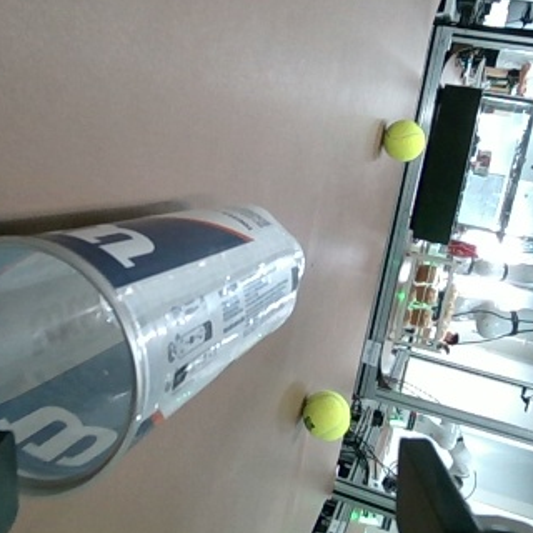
What's the move from fingertips to the can, per gripper axis in m? Round it.
0.07 to the left; 0.01 up; 0.10 forward
